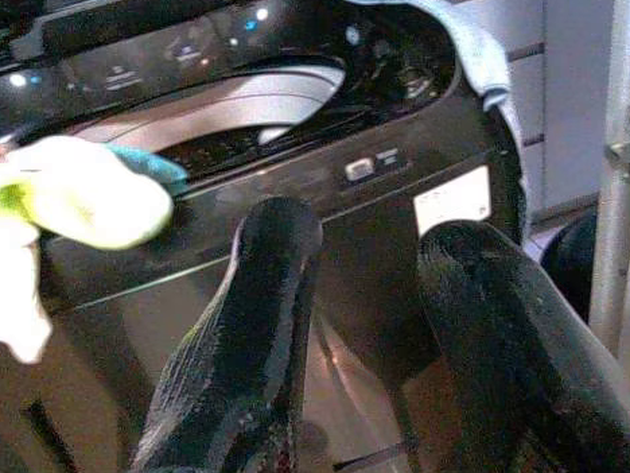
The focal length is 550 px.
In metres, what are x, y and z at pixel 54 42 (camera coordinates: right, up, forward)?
(-0.319, 0.238, 0.661)

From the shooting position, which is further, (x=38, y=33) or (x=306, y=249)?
(x=38, y=33)

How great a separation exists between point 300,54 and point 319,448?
0.456m

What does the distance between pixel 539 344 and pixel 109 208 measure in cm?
30.3

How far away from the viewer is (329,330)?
0.432m

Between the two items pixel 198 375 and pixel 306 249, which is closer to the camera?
pixel 198 375

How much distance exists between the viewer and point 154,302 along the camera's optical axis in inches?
14.64

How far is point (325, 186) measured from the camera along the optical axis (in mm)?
367

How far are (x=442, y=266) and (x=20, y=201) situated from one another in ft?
0.998

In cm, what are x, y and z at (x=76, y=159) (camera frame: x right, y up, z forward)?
(-14.2, 4.6, 32.6)

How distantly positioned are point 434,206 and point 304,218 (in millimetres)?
316

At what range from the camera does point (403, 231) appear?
0.400m

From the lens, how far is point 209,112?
0.793 m

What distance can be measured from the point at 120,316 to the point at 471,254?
331 mm

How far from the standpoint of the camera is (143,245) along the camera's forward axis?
351 mm

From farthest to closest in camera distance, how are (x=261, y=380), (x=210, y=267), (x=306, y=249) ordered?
(x=210, y=267), (x=306, y=249), (x=261, y=380)

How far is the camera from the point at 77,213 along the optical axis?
12.80 inches

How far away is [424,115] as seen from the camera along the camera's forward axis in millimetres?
365

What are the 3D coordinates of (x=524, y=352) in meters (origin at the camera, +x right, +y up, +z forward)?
(0.025, -0.014, 0.065)

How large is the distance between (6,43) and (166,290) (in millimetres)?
476

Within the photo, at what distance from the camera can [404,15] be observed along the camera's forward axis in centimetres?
44.5

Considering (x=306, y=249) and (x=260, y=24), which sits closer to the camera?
(x=306, y=249)

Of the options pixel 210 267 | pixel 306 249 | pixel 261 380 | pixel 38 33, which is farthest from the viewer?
pixel 38 33
